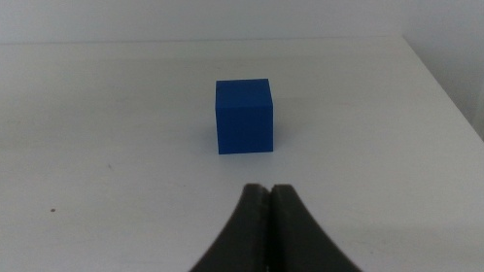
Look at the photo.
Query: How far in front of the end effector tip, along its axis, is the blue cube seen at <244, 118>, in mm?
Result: ~254 mm.
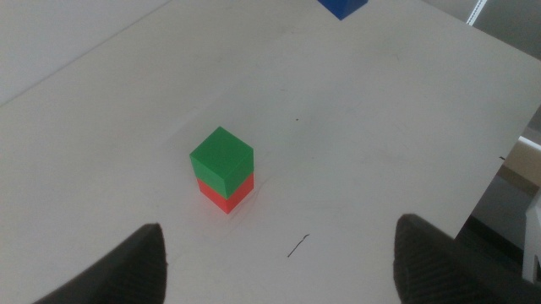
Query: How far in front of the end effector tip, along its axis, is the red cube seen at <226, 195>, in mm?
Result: ~296 mm.
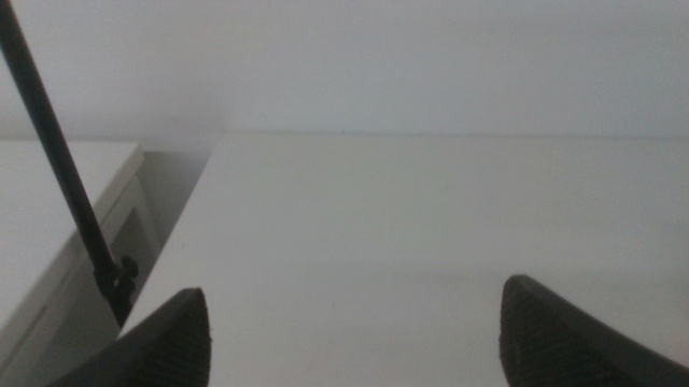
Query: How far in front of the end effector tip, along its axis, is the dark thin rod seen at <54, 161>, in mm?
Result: ~327 mm.
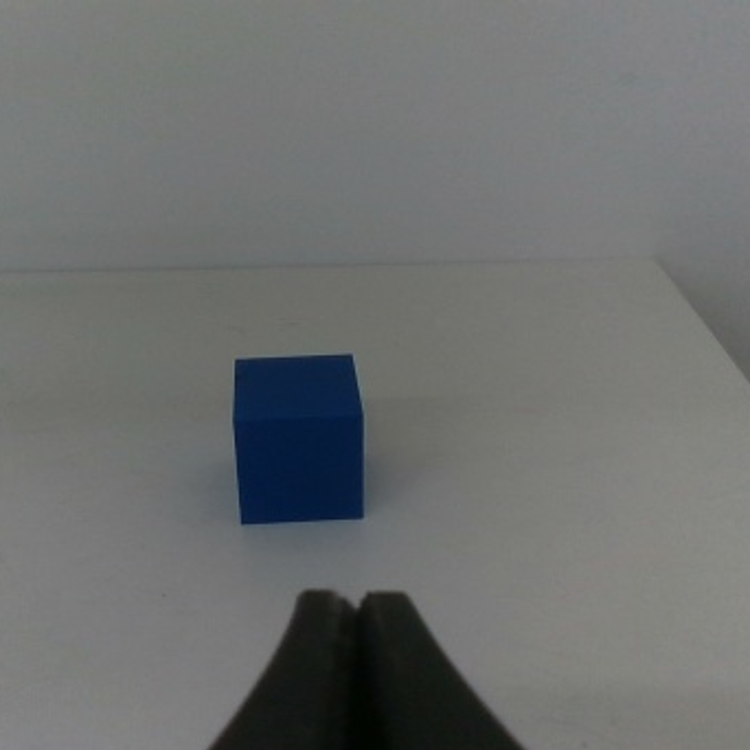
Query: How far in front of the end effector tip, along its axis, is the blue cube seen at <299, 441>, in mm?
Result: ~254 mm.
